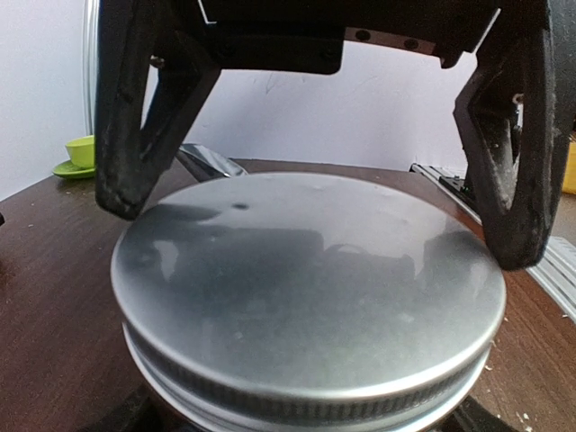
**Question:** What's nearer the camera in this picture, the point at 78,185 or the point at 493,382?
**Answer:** the point at 493,382

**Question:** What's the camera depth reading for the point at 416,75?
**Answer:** about 52.7 centimeters

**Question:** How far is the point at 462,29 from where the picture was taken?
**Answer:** about 8.2 centimeters

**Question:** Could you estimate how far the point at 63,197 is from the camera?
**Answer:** about 34.2 centimeters

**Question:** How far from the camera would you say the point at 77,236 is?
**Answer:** about 25.0 centimeters

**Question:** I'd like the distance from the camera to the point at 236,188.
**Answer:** about 8.2 centimeters

